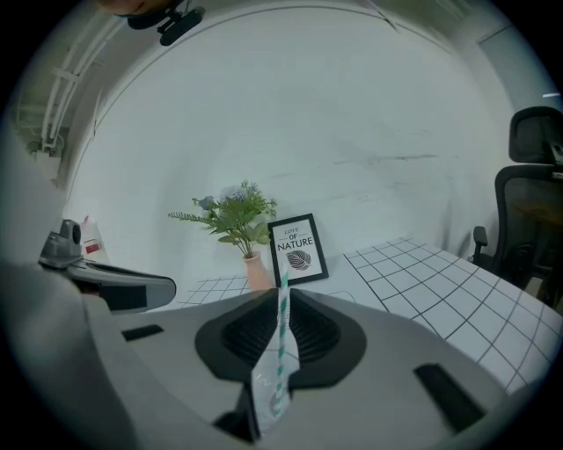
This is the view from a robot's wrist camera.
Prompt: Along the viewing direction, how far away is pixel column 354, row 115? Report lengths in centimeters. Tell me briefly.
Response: In this image, the depth of pixel column 354, row 115 is roughly 36.8 cm.

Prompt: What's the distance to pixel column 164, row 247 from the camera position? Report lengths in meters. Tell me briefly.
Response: Pixel column 164, row 247 is at a depth of 0.510 m.

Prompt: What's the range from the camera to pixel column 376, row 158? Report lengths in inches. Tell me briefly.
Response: Relative to the camera, pixel column 376, row 158 sits at a depth of 15.5 in.

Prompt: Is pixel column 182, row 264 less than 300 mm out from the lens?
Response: no

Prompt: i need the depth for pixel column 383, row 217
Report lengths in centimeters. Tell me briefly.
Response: Measured from the camera, pixel column 383, row 217 is 43.5 cm away.

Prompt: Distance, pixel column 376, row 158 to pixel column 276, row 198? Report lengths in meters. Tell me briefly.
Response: Measured in 3D, the distance from pixel column 376, row 158 to pixel column 276, row 198 is 0.396 m.

